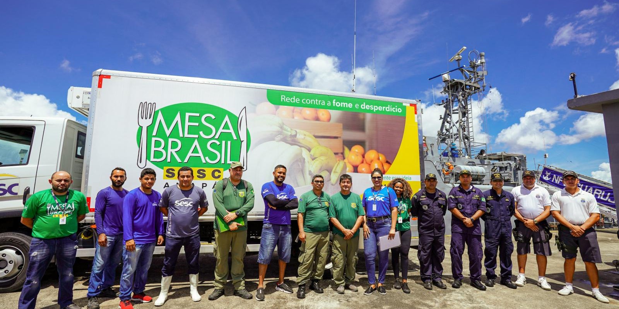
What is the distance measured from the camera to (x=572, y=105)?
5.46 metres

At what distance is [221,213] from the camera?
13.7 ft

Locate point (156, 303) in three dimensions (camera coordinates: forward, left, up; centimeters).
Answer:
(400, 206, -201)

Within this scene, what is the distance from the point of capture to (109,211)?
4051 millimetres

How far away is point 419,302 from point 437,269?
926mm

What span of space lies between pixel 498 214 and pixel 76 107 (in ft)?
24.0

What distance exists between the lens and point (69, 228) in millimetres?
3656

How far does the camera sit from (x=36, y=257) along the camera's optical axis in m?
3.46

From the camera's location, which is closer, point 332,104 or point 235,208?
point 235,208

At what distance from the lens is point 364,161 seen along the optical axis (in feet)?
18.2

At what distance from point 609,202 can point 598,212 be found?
39.5 feet

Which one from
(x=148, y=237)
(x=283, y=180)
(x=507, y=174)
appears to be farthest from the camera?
(x=507, y=174)

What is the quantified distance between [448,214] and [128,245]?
9.67 meters

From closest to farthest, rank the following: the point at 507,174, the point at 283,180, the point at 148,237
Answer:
the point at 148,237, the point at 283,180, the point at 507,174

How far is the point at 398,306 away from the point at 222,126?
3.81 metres

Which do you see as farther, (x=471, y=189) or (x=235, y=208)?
(x=471, y=189)

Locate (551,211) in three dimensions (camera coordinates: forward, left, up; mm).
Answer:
(4926, -4002, -952)

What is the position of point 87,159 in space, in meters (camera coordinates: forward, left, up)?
(4.54, 3.39, -0.07)

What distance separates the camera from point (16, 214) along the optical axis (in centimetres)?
441

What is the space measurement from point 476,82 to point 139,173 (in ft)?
64.4

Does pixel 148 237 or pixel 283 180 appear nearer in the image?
pixel 148 237

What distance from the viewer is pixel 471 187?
16.7 feet

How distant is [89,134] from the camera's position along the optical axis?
457 cm
